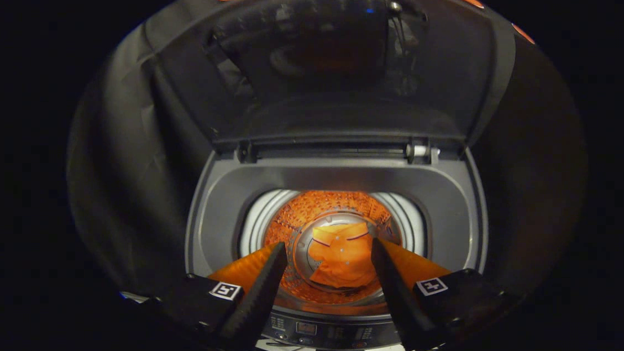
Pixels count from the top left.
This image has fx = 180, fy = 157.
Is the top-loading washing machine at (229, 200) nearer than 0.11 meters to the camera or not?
no
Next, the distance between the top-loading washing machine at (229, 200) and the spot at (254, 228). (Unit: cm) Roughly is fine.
6 centimeters
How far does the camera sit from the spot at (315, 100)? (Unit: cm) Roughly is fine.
17 centimeters
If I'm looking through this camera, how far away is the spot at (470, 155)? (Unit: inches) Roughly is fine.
6 inches
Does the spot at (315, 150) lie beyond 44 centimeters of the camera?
no
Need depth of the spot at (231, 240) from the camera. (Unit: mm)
231 millimeters
